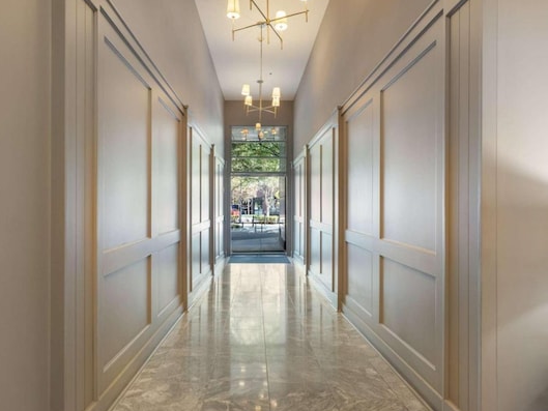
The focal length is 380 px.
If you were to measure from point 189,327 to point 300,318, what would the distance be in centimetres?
130

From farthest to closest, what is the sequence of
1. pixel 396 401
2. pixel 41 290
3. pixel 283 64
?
pixel 283 64 → pixel 396 401 → pixel 41 290

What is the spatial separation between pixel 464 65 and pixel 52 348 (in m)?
2.51

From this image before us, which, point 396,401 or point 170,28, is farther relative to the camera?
point 170,28

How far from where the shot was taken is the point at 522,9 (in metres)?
1.88

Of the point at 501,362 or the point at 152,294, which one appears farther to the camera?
the point at 152,294

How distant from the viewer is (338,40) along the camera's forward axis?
512cm

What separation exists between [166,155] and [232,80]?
568 cm

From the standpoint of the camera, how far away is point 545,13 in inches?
74.1

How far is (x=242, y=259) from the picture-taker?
32.2ft

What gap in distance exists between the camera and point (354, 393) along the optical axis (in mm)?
2638

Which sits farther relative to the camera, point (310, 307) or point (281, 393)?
point (310, 307)

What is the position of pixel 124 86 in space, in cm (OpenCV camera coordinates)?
(-107, -86, 268)

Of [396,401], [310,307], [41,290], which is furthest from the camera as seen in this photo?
[310,307]

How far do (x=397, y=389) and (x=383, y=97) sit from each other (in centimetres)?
240

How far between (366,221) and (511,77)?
222 centimetres

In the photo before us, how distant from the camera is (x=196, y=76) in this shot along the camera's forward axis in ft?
19.0

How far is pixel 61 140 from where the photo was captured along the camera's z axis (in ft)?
5.64

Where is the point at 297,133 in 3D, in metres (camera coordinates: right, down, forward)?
(0.59, -1.81, 9.52)

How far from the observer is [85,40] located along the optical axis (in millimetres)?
1988

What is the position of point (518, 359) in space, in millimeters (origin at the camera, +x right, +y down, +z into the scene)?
(1169, 741, 1862)

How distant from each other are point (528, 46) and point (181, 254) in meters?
3.93

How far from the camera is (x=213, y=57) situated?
303 inches
